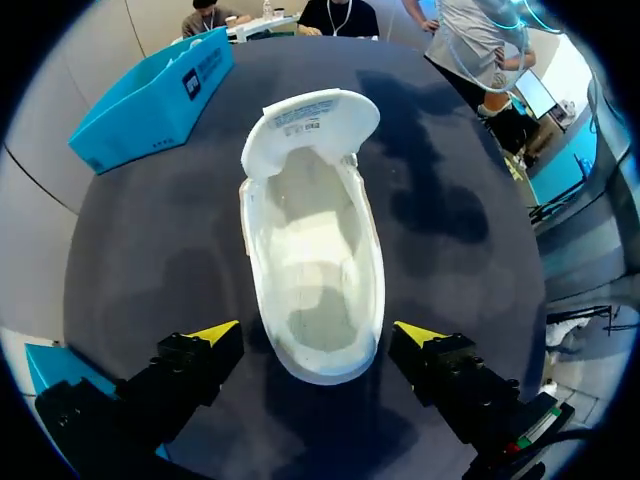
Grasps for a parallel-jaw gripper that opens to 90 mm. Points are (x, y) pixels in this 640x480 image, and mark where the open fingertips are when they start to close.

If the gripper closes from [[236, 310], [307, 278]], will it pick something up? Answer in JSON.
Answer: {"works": true}

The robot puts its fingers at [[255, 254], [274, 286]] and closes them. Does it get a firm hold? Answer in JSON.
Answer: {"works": false, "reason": "too_narrow"}

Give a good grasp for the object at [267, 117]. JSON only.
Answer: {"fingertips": [[246, 276], [283, 264]]}

